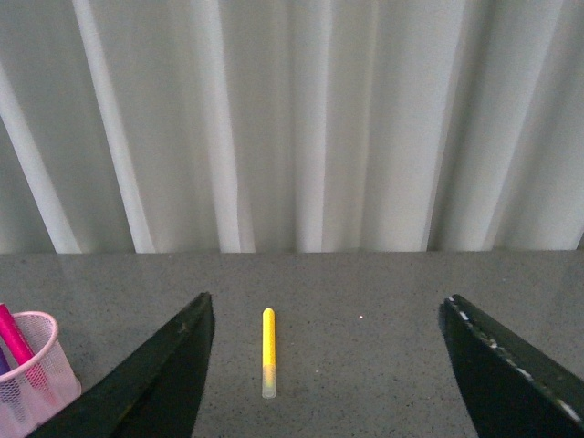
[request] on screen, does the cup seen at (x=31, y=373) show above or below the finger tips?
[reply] Below
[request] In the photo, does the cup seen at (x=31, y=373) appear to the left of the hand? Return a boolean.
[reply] True
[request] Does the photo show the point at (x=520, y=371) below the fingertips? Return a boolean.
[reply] True
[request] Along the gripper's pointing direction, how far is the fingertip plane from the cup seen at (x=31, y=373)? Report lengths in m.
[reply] 0.140 meters
